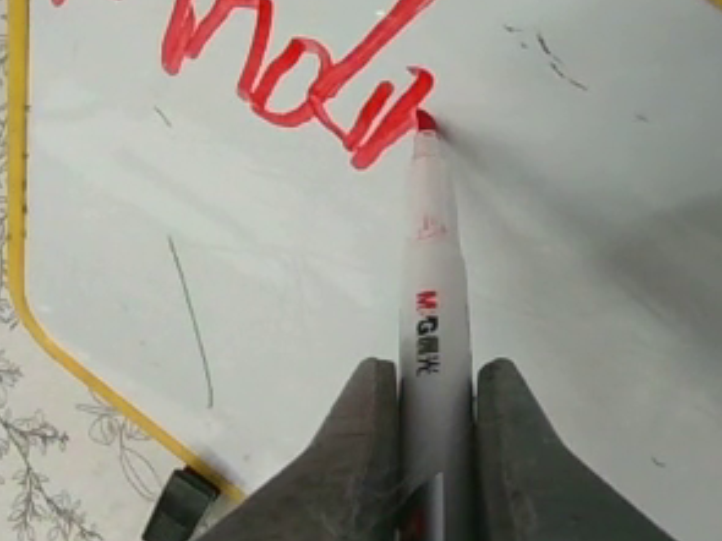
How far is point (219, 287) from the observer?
0.832 ft

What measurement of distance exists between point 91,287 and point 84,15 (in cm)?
8.4

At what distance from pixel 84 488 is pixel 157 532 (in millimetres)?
47

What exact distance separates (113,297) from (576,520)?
0.215 meters

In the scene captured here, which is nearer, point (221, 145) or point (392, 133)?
point (392, 133)

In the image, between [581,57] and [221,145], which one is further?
[221,145]

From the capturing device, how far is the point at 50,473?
34.4 centimetres

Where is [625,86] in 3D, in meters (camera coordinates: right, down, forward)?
(0.041, -0.029, 0.162)

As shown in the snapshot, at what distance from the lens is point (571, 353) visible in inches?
7.78

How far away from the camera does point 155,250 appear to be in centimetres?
26.0

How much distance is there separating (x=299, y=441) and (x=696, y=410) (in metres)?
0.113

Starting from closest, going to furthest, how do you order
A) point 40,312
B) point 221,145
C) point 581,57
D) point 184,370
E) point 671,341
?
point 581,57, point 671,341, point 221,145, point 184,370, point 40,312

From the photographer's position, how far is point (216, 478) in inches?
12.05

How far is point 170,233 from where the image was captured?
254 mm

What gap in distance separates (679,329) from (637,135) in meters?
0.037

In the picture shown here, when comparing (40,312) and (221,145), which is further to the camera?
(40,312)

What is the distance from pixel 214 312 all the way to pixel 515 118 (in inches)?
4.31

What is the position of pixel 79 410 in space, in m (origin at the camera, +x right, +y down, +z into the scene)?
(-0.088, 0.044, 0.343)

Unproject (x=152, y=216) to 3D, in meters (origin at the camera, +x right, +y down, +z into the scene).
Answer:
(-0.048, -0.013, 0.253)

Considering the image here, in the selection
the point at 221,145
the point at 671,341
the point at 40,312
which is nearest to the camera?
the point at 671,341

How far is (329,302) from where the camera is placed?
0.231 metres

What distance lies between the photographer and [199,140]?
228mm

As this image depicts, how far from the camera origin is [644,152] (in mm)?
166
